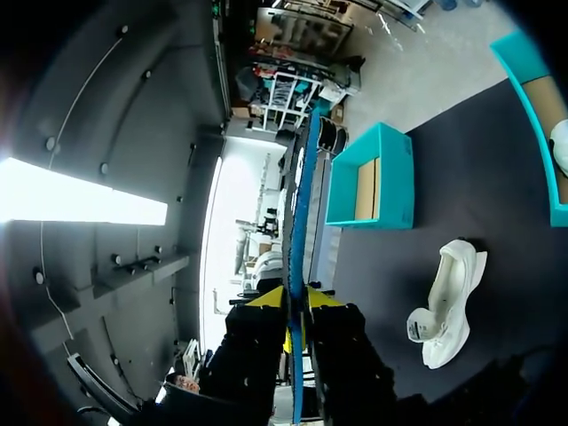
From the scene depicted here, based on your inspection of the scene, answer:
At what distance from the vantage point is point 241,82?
8.156ft

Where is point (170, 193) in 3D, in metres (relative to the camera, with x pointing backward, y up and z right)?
(-3.665, 0.585, -2.957)

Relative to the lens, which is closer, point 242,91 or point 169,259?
point 242,91

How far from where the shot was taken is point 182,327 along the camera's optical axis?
4205 millimetres

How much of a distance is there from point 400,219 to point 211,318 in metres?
5.546

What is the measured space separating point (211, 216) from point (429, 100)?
16.412ft

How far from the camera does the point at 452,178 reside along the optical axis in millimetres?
334

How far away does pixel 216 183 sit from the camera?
4.610 metres

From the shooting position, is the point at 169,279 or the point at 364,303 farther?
the point at 169,279

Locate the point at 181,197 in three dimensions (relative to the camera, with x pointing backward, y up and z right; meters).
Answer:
(-4.243, 0.561, -3.026)

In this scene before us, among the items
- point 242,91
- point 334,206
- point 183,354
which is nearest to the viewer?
point 334,206

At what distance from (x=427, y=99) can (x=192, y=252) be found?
555.7cm

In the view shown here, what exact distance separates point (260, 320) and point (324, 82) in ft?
11.218

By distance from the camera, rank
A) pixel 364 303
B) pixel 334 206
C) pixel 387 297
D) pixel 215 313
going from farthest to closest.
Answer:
pixel 215 313 → pixel 334 206 → pixel 364 303 → pixel 387 297

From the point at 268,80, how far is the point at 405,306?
11.854 ft

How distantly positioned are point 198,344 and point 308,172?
19.619ft

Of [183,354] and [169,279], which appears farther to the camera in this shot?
[169,279]

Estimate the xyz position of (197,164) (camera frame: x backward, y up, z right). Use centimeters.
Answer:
(-448.0, 149.0, -271.9)

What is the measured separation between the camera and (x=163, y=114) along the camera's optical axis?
2420 millimetres

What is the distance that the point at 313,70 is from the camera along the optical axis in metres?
2.345

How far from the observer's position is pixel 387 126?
461 millimetres

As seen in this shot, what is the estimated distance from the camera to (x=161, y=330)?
126.50 inches

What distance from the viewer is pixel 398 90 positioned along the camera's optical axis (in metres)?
1.501
